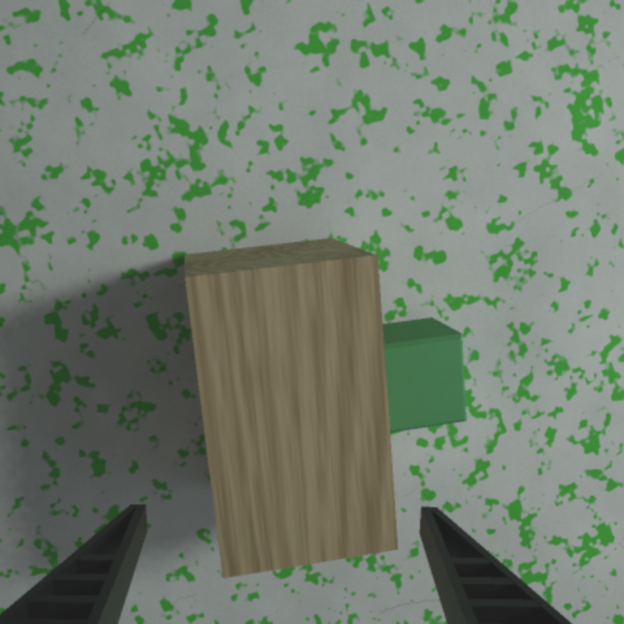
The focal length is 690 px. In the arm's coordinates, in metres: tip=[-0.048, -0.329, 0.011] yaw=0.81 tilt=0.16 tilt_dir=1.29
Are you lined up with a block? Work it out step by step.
Block: at (293, 402)
Going straight down, the gripper lands at: (261, 447)
Offset right in the picture ≈ 0.009 m
Offset up in the picture ≈ 0.014 m
Picture right, in the arm's axes = (cos(yaw), sin(yaw)) = (cos(0.81), sin(0.81)) = (0.689, 0.724)
Picture up, in the arm's axes = (-sin(yaw), cos(yaw)) = (-0.724, 0.689)
Move = offset right * picture right + offset up * picture up = 0.009 * (0.689, 0.724) + 0.014 * (-0.724, 0.689) = (-0.004, 0.016) m
New position = tip + move = (-0.048, -0.329) + (-0.004, 0.016) = (-0.052, -0.313) m
Distance to move = sqrt((-0.004)^2 + 0.016^2) = 0.016 m
Lined up (within 0.02 m)? 0.016 < 0.02, so yes
